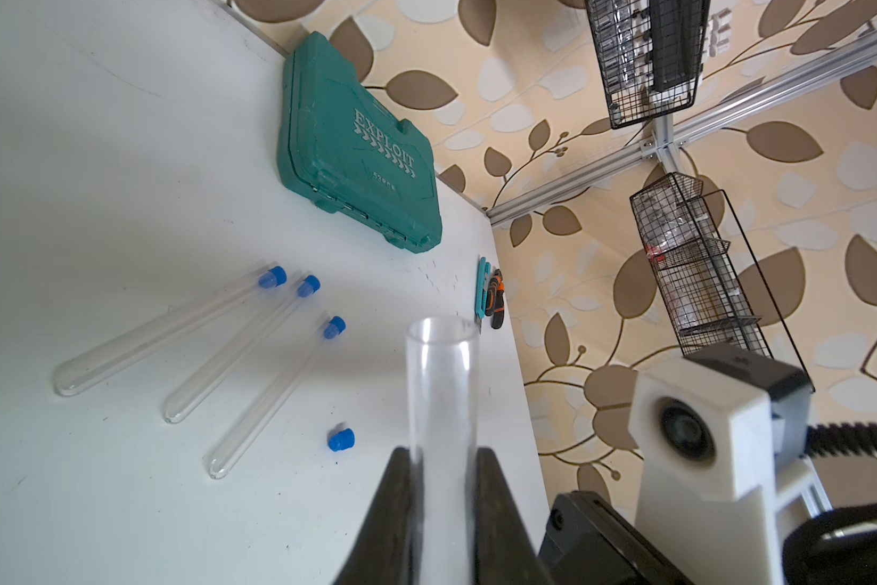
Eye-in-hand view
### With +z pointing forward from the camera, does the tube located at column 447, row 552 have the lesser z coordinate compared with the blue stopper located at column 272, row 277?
Yes.

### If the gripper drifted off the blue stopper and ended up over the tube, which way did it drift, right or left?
Right.

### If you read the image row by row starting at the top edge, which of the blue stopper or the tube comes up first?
The blue stopper.

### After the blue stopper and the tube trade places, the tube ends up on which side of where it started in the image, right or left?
Left.

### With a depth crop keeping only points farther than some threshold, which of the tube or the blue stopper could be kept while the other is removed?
The blue stopper.

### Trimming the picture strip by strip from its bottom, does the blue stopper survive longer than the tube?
Yes.

